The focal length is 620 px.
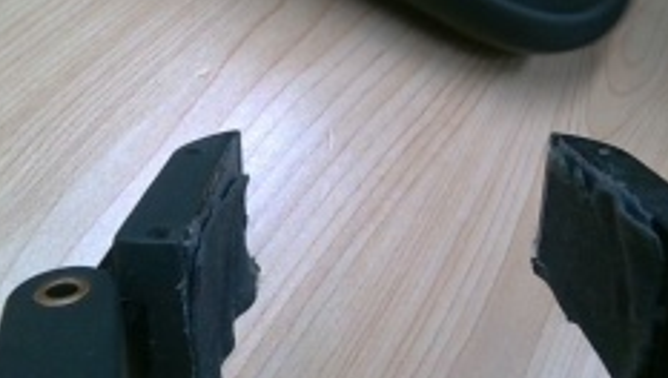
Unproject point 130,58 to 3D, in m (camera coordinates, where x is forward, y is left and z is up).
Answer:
(0.205, 0.067, 0.043)

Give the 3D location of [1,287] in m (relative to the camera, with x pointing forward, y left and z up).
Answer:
(0.161, 0.086, -0.025)

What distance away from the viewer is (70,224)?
0.173 m

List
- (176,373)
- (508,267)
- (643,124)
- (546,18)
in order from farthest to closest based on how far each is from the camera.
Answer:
(643,124) → (546,18) → (508,267) → (176,373)

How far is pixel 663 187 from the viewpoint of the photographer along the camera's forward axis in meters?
0.084

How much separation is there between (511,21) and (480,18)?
0.011 metres

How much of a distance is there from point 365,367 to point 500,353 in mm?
43

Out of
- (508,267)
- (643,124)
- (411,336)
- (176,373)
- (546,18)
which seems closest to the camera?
(176,373)

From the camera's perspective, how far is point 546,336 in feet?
0.638

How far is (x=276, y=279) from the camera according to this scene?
0.181m

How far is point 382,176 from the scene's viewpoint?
0.681ft

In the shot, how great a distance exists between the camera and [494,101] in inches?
9.34

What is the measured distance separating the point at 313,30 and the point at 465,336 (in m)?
0.122

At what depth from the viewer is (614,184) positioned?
3.34 inches

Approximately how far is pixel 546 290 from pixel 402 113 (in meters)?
0.077

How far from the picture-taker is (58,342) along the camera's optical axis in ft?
0.207

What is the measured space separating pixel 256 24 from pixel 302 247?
3.47 inches

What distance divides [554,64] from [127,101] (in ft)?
0.556

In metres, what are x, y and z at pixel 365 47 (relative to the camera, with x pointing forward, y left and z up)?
(0.233, -0.012, 0.054)

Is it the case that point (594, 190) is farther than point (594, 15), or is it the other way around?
point (594, 15)

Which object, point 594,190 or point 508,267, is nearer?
point 594,190

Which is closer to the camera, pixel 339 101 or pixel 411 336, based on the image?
pixel 411 336

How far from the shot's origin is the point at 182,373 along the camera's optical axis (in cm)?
7.7
